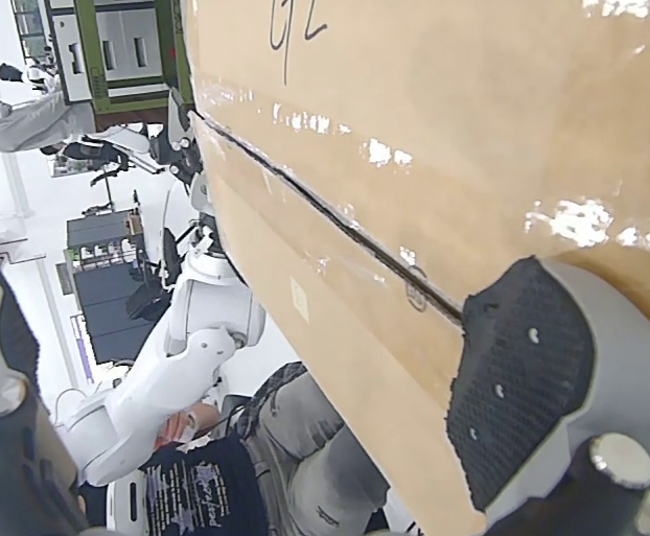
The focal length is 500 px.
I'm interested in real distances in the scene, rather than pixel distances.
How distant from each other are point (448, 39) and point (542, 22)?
0.086ft

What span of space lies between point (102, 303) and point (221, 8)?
549.6 centimetres

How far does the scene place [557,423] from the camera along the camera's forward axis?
7.8 centimetres

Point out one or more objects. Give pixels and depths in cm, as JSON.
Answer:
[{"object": "closed cardboard box", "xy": [506, 23], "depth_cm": 9.9}]

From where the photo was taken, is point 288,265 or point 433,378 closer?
point 433,378

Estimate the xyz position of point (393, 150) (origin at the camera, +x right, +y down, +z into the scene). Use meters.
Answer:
(0.018, -0.033, 0.145)

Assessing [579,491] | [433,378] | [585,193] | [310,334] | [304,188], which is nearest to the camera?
[579,491]

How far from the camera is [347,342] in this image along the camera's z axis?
8.46 inches

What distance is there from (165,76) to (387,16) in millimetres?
2030

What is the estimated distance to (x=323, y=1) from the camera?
0.155 meters

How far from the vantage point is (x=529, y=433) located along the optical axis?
82 mm

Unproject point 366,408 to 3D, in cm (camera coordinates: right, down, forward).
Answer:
(1.6, 6.1, 22.0)

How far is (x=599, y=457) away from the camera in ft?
0.238

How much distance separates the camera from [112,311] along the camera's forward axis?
514.9cm

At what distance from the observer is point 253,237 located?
11.57 inches

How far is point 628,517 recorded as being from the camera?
0.228 feet

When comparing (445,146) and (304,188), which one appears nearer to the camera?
(445,146)

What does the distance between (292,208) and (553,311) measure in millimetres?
157
